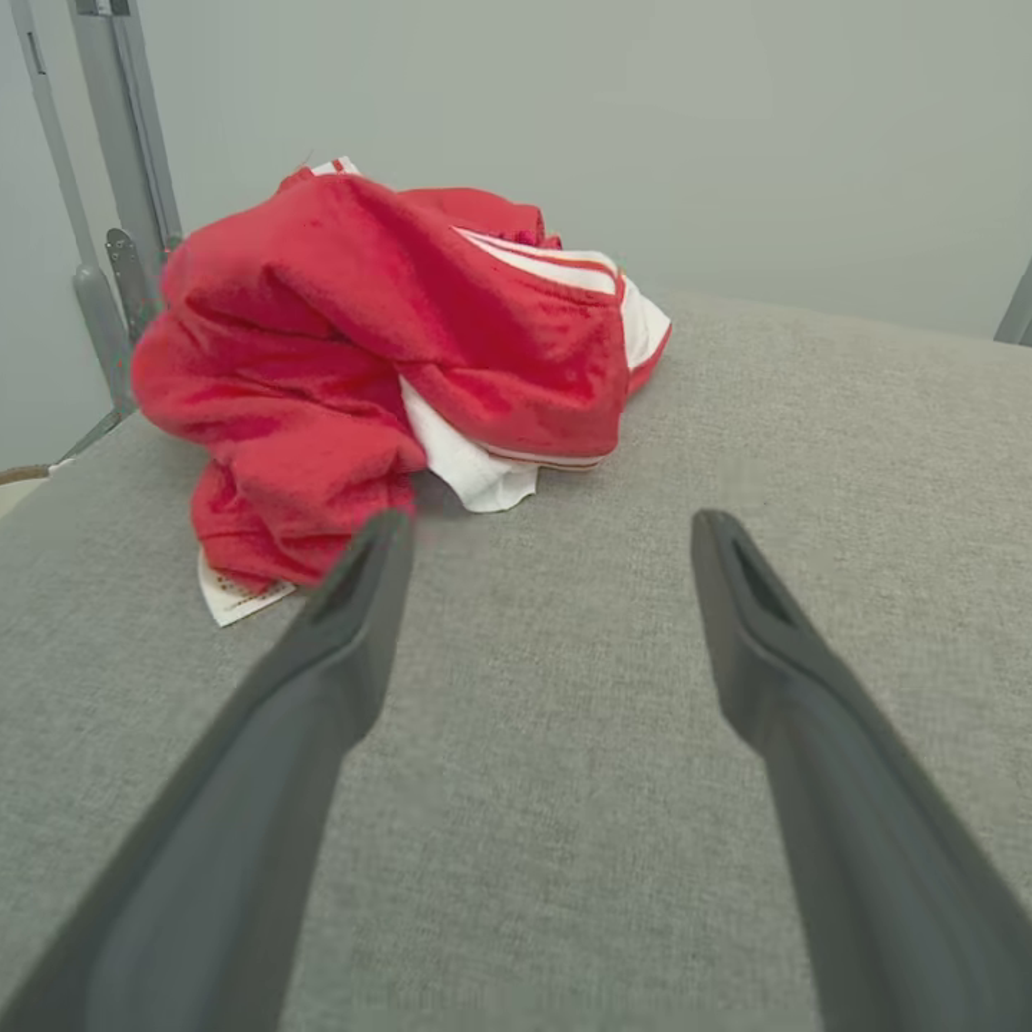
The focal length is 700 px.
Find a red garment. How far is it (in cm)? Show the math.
Pixel: (376, 346)
Edges: (314, 167), (445, 482)
Apparent size = sqrt((445 - 314)^2 + (482 - 167)^2) = 341 px
Real size: about 12.2 cm
Distance = focal length * real size / apparent size = 700 * 12.2 / 341 = 25.0 cm
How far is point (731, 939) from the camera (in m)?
0.168
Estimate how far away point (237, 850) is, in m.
0.060
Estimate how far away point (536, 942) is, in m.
0.167
